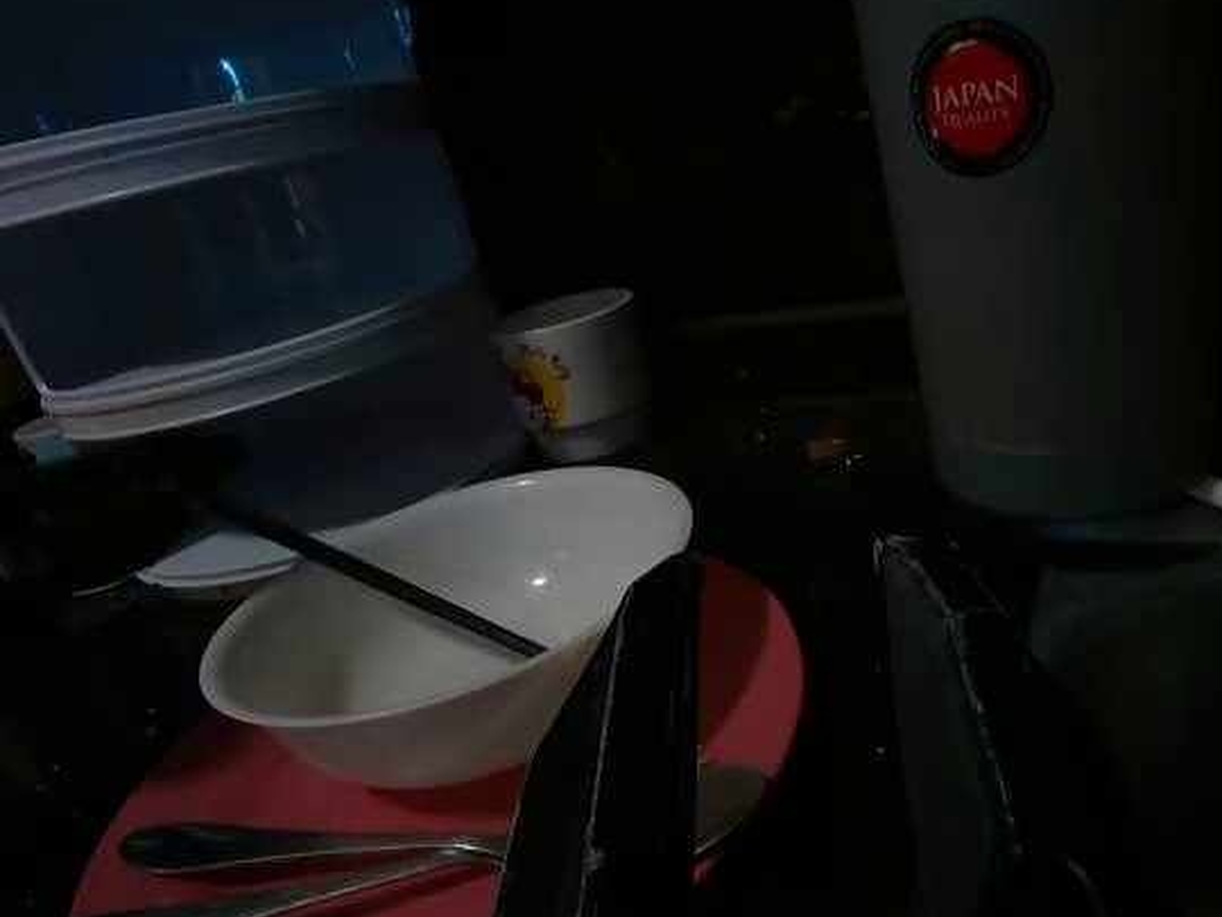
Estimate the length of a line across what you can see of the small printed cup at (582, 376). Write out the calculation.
Actual size ≈ 7.3 cm
Edges: (514, 393), (642, 362)
Apparent size = √((642 − 514)² + (393 − 362)²) = 132 px
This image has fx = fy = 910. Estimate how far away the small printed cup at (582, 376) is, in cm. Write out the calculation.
Distance = focal length × actual size ÷ apparent size = 910 × 7.3 ÷ 132 = 50.3 cm
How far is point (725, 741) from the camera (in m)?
0.246
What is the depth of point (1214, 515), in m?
0.355
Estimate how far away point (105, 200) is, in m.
0.392
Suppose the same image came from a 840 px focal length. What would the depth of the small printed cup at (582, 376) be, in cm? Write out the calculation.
Distance = focal length × actual size ÷ apparent size = 840 × 7.3 ÷ 132 = 46.5 cm
